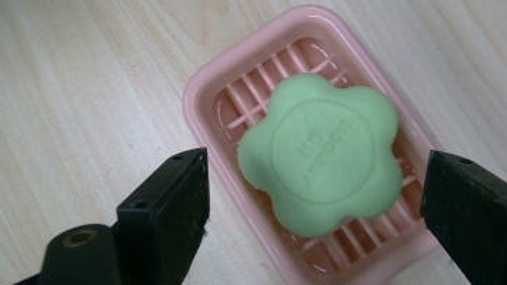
Name the wider object in real life: the pink soap dish located at x=334, y=267 or the pale green flower-shaped soap bar.
pink soap dish

If the robot picked up the pink soap dish located at x=334, y=267, which way would it have to carry it in the image to reach the pale green flower-shaped soap bar, down or up?
up

which way should the pink soap dish located at x=334, y=267 move sideways to be horizontally centered in the image? one word please.
left

